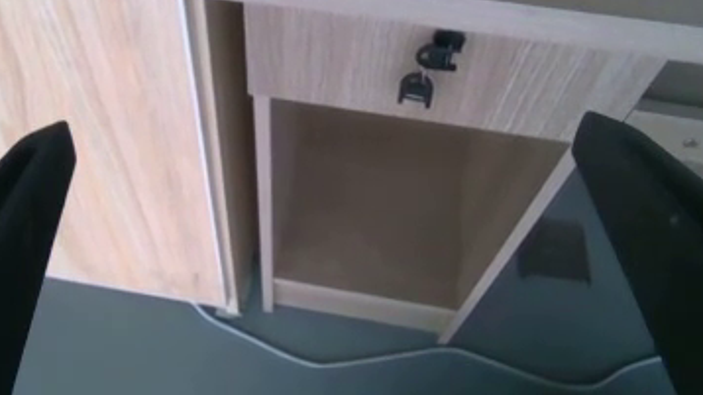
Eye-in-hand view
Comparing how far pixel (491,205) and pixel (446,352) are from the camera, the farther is pixel (446,352).
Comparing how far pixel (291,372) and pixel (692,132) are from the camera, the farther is pixel (291,372).
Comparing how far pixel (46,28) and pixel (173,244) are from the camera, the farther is pixel (173,244).
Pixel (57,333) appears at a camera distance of 991 mm.
